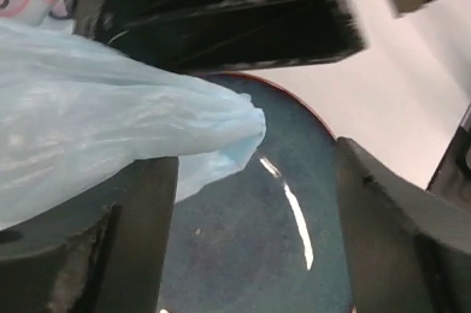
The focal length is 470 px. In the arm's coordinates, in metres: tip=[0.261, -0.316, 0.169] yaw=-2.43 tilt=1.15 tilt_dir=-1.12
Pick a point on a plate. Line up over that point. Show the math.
Plate: pixel (257, 294)
Where the gripper would land: (129, 162)
Offset right in the image ≈ 0.085 m
Offset up in the image ≈ -0.084 m
Image right, in the arm's axes = (cos(yaw), sin(yaw)) = (cos(-2.43), sin(-2.43)) = (-0.757, -0.653)
Image up, in the arm's axes = (-sin(yaw), cos(yaw)) = (0.653, -0.757)
Move = offset right × image right + offset up × image up = 0.085 × (-0.757, -0.653) + (-0.084) × (0.653, -0.757) = (-0.119, 0.008) m
New position = tip + move = (0.261, -0.316) + (-0.119, 0.008) = (0.142, -0.308) m
Length of the move = √((-0.119)² + 0.008²) = 0.119 m
Lined up to begin with (within 0.02 m)? 0.119 ≥ 0.02, so no
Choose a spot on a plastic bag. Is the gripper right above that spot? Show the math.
Plastic bag: pixel (3, 117)
Where the gripper would land: (129, 162)
Offset right in the image ≈ -0.070 m
Offset up in the image ≈ 0.004 m
Image right, in the arm's axes = (cos(yaw), sin(yaw)) = (cos(-2.43), sin(-2.43)) = (-0.757, -0.653)
Image up, in the arm's axes = (-sin(yaw), cos(yaw)) = (0.653, -0.757)
Move = offset right × image right + offset up × image up = -0.070 × (-0.757, -0.653) + 0.004 × (0.653, -0.757) = (0.056, 0.043) m
New position = tip + move = (0.261, -0.316) + (0.056, 0.043) = (0.317, -0.273) m
Length of the move = √(0.056² + 0.043²) = 0.071 m
Lined up (within 0.02 m)? 0.071 ≥ 0.02, so no
